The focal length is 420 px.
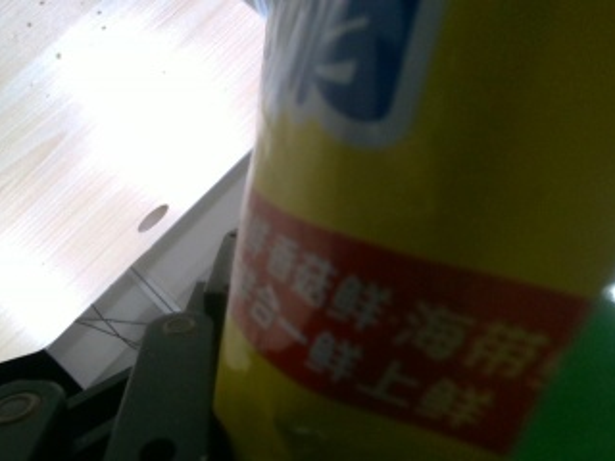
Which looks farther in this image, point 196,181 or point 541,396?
point 196,181

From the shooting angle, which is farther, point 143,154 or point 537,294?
point 143,154

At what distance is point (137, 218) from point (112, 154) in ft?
0.513

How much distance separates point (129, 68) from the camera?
0.903ft

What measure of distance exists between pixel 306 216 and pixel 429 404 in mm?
29

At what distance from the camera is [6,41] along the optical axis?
0.191 meters

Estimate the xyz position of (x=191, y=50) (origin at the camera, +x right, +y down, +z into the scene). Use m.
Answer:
(-0.089, -0.138, 0.315)

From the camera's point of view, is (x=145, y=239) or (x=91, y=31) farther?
(x=145, y=239)

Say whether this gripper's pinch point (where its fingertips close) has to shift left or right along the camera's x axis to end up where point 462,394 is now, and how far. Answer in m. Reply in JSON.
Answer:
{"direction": "right", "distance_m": 0.019}

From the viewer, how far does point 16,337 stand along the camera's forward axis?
0.475 meters

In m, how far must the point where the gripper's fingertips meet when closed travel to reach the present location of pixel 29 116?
0.222

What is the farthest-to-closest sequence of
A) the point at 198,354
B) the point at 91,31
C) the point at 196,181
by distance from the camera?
the point at 196,181, the point at 91,31, the point at 198,354

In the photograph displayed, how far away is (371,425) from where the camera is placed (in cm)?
5.7

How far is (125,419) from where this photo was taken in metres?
0.063

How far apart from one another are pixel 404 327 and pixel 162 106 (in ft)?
1.120

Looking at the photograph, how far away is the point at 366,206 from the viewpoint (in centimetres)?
5.3

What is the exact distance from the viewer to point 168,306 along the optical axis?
123.6 centimetres

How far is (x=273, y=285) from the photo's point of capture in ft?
0.197

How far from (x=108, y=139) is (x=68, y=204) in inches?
2.96

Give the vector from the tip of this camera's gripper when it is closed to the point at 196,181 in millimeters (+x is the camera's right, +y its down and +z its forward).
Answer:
(-149, -72, 436)

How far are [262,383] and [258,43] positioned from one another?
0.383 metres

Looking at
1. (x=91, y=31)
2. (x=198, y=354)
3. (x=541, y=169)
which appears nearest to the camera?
(x=541, y=169)

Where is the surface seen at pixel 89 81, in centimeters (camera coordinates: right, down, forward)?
(-13.9, -9.5, 25.6)

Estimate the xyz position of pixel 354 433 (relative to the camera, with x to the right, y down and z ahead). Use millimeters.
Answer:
(6, 28, 58)

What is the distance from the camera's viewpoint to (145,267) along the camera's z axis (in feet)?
3.994

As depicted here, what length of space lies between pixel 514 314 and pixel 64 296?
0.558 metres

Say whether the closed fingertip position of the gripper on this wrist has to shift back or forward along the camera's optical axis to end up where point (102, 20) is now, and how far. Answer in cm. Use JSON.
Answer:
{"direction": "forward", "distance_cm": 11.5}
